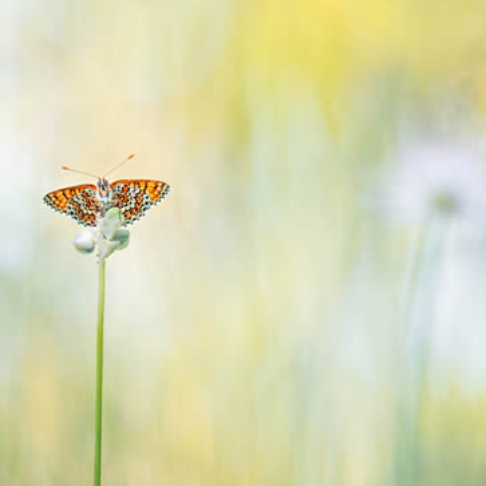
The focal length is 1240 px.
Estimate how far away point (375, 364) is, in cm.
50.3
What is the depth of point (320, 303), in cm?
53.1
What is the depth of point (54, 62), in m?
0.53
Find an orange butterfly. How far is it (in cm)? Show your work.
Position in the image: (107, 198)
Edge pixels: (46, 202), (168, 193)
Span in the image = sqrt((168 - 46)^2 + (202 - 193)^2) = 122 px
Physical span: about 3.6 cm
Depth = focal length * physical span / span in the image = 1240 * 3.6 / 122 = 36.6 cm
